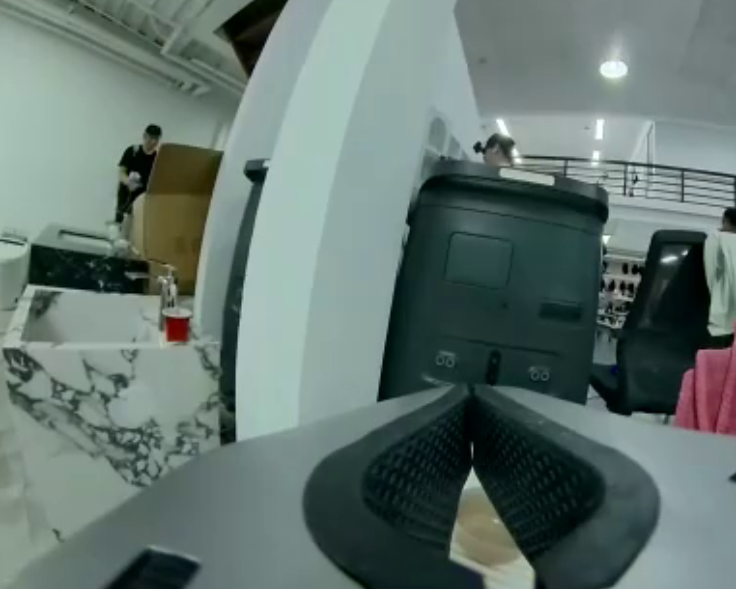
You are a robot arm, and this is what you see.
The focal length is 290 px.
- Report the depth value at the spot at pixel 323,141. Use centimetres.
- It's about 50.5 centimetres away.
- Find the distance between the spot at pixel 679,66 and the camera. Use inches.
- Estimated at 82.0 inches.
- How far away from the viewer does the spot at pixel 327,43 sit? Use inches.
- Somewhere near 20.9 inches.
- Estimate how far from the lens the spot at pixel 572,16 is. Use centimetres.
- 240.1 centimetres.
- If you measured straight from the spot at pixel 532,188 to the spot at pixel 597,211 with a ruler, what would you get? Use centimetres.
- I'd say 20.4 centimetres.
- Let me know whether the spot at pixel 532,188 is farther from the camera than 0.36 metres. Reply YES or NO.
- YES
